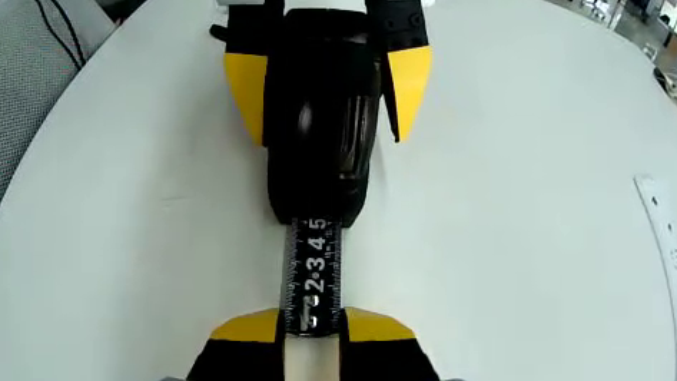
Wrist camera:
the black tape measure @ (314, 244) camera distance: 0.126 m
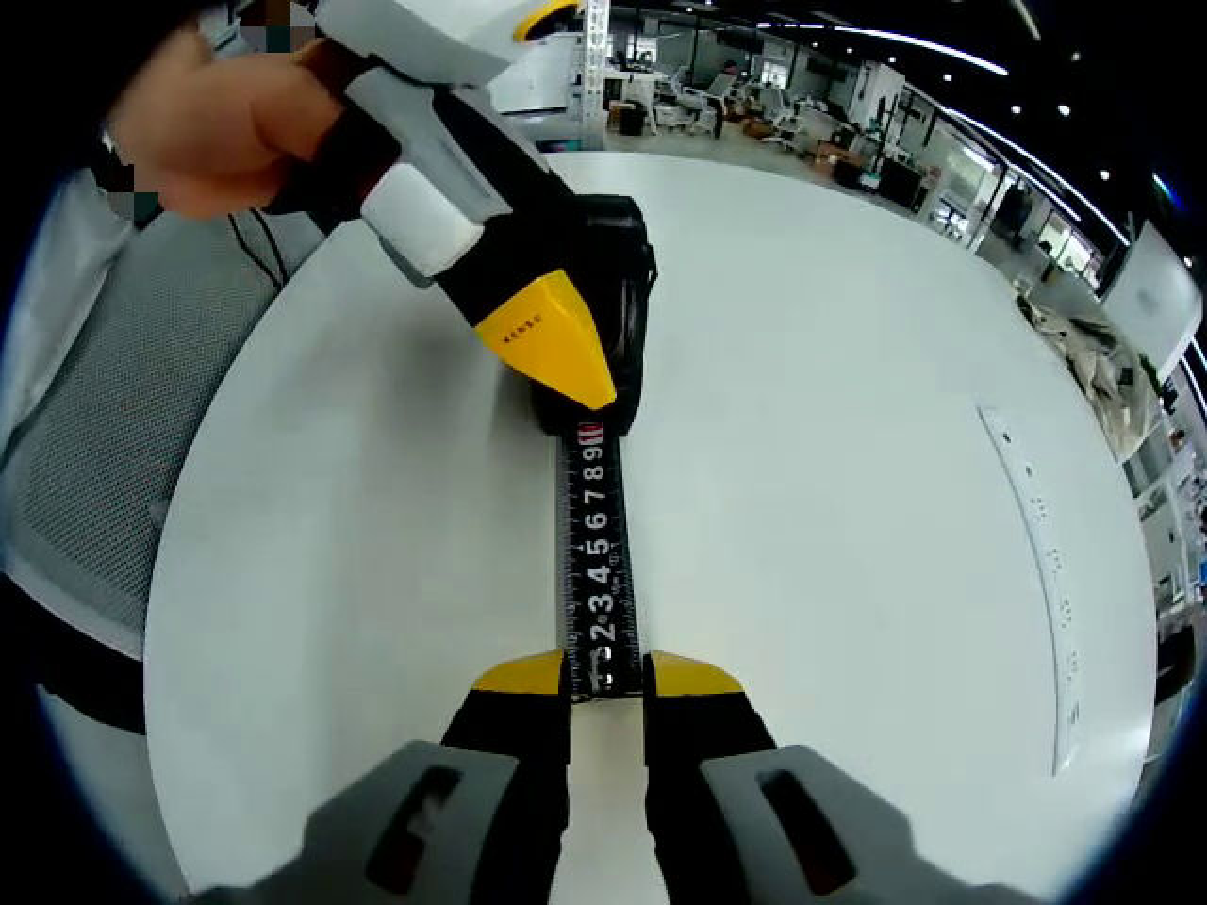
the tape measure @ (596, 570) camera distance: 0.128 m
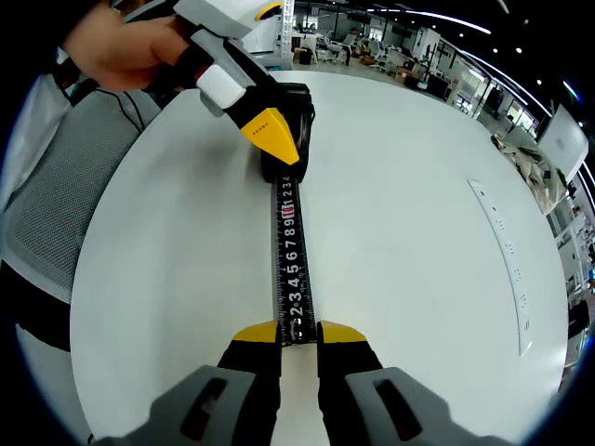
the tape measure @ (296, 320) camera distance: 0.113 m
